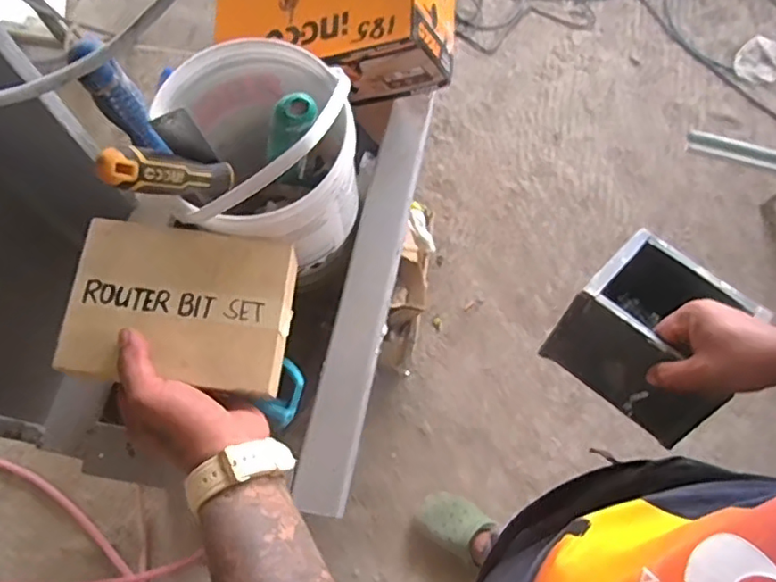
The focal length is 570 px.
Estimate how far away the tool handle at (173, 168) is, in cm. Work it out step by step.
Edge pixels: (95, 162), (232, 186)
Actual size: about 10.7 cm
Apparent size = sqrt((232 - 95)^2 + (186 - 162)^2) = 139 px
Distance from the camera = focal length * actual size / apparent size = 570 * 10.7 / 139 = 43.9 cm
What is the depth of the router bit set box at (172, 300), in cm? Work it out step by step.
Edge pixels: (69, 294), (289, 323)
Actual size: about 17.6 cm
Apparent size = sqrt((289 - 69)^2 + (323 - 294)^2) = 222 px
Distance from the camera = focal length * actual size / apparent size = 570 * 17.6 / 222 = 45.2 cm
